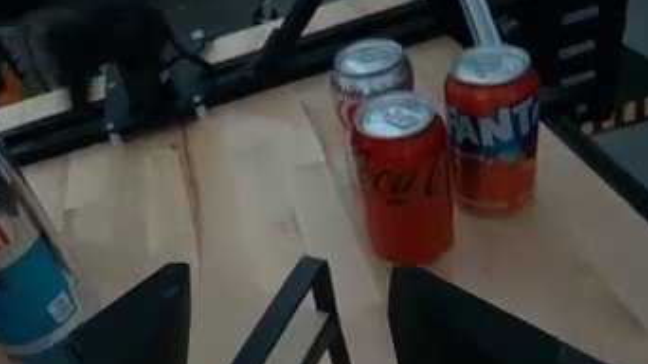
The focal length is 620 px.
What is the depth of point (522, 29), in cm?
72.5
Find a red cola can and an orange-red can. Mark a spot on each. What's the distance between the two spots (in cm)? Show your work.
Red cola can: pixel (400, 158), depth ≈ 40.2 cm
Orange-red can: pixel (493, 82), depth ≈ 41.8 cm
Offset in the image plane ≈ 8.6 cm
Depth offset = 41.8 - 40.2 = 1.6 cm
Total distance = √(offset in the image plane² + depth offset²) = √(8.6² + 1.6²) = 8.7 cm
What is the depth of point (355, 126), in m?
0.422
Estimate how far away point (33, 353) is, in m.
0.284
